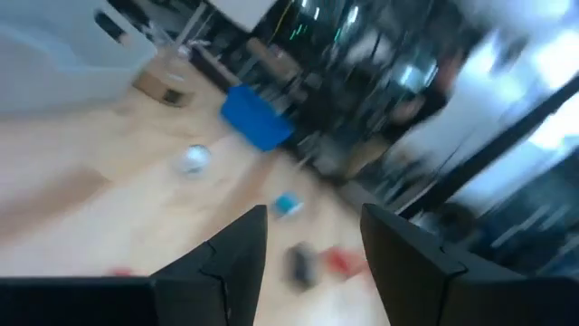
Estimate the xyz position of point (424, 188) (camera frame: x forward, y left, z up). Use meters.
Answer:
(0.810, -0.370, -0.064)

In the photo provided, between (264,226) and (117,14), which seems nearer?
(264,226)

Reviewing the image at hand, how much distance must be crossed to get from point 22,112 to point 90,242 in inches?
5.50

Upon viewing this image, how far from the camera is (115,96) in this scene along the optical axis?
1.256ft

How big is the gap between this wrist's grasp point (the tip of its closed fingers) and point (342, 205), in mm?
686

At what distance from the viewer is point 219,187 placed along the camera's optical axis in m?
0.42

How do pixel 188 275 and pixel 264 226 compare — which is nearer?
pixel 188 275

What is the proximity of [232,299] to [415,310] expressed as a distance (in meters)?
0.04

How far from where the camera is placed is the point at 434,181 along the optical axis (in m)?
0.76

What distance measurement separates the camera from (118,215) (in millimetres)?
275

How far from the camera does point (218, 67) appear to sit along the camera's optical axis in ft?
2.58

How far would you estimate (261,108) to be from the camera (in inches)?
27.96

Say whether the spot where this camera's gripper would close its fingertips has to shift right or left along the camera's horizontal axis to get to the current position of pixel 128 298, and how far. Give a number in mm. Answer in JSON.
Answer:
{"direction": "left", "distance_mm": 29}

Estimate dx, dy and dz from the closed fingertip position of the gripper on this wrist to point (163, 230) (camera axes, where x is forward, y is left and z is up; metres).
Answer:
(0.191, 0.142, -0.048)

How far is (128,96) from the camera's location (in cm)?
42.6

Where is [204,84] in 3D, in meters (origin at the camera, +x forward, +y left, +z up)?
(0.683, 0.204, 0.189)

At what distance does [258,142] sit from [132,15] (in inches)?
14.43

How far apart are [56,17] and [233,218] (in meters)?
0.35

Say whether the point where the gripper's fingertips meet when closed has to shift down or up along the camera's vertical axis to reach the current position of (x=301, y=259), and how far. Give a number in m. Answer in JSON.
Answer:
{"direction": "down", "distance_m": 0.112}

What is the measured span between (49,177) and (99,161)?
5.3cm

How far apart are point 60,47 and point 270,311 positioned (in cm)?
42.5

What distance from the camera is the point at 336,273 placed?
489 mm

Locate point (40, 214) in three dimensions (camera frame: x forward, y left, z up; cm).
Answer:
(22.8, 19.8, -3.8)

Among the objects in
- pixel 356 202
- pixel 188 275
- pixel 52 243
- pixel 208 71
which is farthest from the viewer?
pixel 356 202

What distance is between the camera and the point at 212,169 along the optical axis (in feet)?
1.47

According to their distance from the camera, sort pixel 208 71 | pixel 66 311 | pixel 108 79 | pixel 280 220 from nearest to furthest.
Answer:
pixel 66 311 → pixel 108 79 → pixel 280 220 → pixel 208 71

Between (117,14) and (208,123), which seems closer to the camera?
(117,14)
